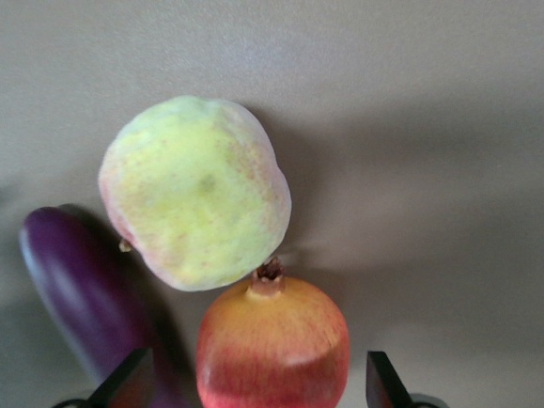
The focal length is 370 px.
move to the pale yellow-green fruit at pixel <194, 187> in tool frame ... left by 2 centimeters, up by 8 centimeters, back by 3 centimeters
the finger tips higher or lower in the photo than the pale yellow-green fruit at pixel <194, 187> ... lower
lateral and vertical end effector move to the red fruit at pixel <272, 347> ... right by 0 centimeters, up by 1 centimeter
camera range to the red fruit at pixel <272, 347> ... 15 centimeters
